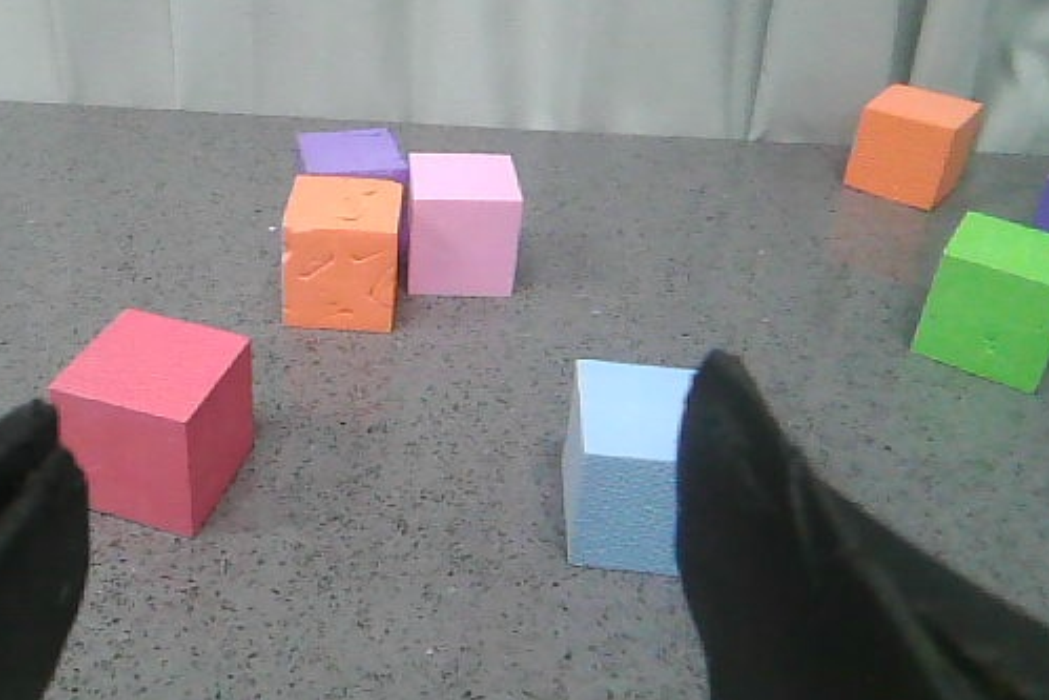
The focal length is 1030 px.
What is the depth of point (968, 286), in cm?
52.3
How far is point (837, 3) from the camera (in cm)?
73.3
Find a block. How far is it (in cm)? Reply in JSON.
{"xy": [154, 400], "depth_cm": 40.0}
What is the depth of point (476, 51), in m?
0.77
